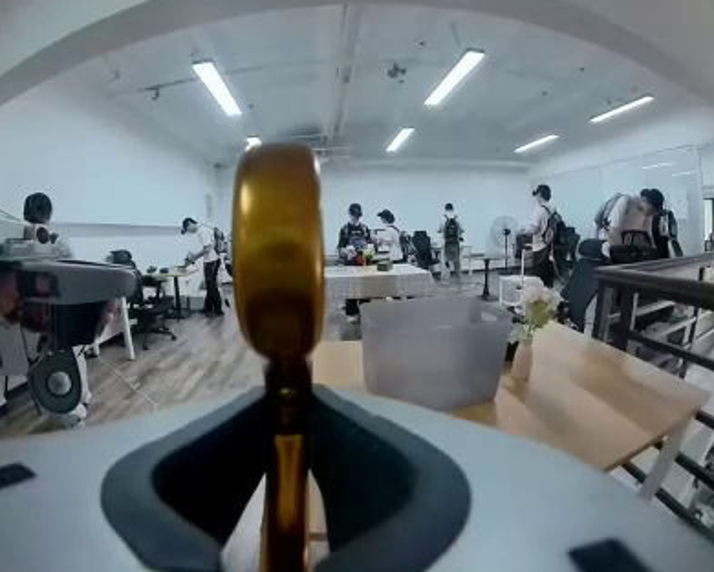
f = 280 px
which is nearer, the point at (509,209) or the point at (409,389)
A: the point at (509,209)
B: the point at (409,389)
B
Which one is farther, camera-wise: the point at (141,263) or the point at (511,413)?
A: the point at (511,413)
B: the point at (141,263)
B
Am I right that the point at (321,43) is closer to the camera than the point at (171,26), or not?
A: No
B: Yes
A
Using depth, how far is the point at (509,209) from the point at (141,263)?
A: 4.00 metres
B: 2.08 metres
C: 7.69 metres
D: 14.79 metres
C
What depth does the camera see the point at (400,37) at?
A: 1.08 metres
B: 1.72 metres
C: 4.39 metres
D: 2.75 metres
D
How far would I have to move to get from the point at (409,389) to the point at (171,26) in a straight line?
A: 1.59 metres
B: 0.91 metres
A
